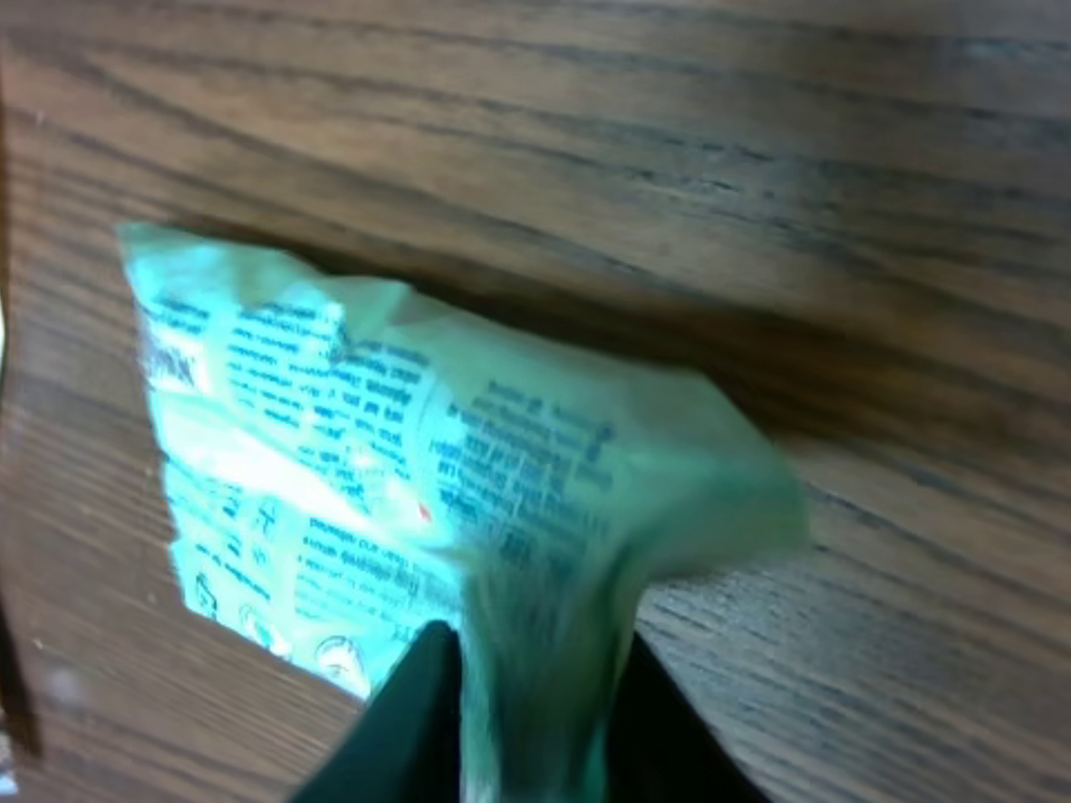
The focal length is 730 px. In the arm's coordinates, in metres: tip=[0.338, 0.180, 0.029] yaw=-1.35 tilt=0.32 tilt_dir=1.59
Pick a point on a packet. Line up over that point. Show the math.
Packet: pixel (433, 467)
Going straight down, the gripper lands at: (618, 524)
Offset right in the picture ~ -0.022 m
Offset up in the picture ~ 0.019 m
Picture right, in the arm's axes = (cos(yaw), sin(yaw)) = (cos(-1.35), sin(-1.35)) = (0.219, -0.976)
Picture up, in the arm's axes = (-sin(yaw), cos(yaw)) = (0.976, 0.219)
Move = offset right * picture right + offset up * picture up = -0.022 * (0.219, -0.976) + 0.019 * (0.976, 0.219) = (0.014, 0.026) m
New position = tip + move = (0.338, 0.180) + (0.014, 0.026) = (0.352, 0.206) m
Length of the move = sqrt(0.014**2 + 0.026**2) = 0.030 m
Lined up before moving (within 0.02 m)? 0.030 >= 0.02, so no
